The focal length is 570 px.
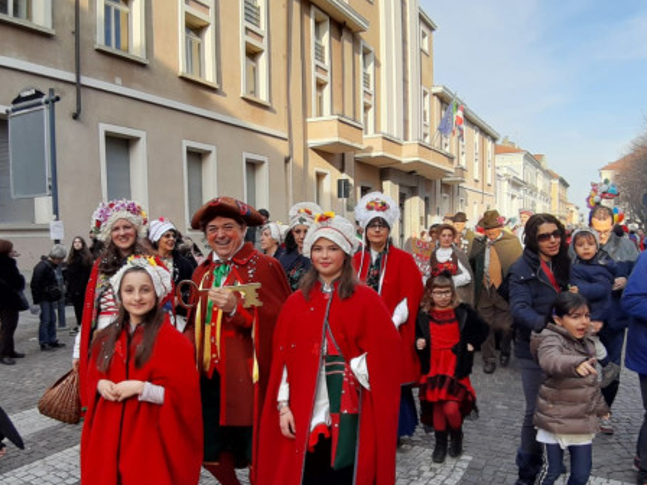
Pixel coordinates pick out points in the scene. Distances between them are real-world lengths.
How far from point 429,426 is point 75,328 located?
814cm

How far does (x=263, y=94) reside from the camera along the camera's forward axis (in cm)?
2040

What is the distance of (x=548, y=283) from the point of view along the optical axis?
158 inches

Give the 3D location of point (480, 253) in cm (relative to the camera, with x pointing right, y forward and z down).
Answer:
(221, 818, 17)

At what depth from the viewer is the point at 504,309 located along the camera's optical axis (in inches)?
300

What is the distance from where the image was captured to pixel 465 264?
6.84 metres

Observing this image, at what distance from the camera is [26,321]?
11358mm

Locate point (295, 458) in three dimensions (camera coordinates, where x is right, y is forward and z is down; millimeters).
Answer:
(-140, 2733, 1068)

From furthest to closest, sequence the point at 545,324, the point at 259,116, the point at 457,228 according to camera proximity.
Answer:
the point at 259,116, the point at 457,228, the point at 545,324

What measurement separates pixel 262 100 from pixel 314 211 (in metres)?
14.5

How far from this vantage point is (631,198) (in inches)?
1747

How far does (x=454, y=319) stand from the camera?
15.8 feet

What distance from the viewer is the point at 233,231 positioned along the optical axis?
11.3 ft

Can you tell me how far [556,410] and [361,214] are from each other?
2.39 m

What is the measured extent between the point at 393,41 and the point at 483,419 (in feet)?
89.2

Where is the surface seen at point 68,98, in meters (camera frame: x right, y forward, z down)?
(-6.18, 13.77, -3.46)

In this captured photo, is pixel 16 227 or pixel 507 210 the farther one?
pixel 507 210

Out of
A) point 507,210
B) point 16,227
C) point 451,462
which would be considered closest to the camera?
point 451,462

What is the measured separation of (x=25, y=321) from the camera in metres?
11.3

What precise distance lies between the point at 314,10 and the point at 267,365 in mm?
22673

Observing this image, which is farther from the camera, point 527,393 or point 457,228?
point 457,228

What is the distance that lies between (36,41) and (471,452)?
13.2 metres
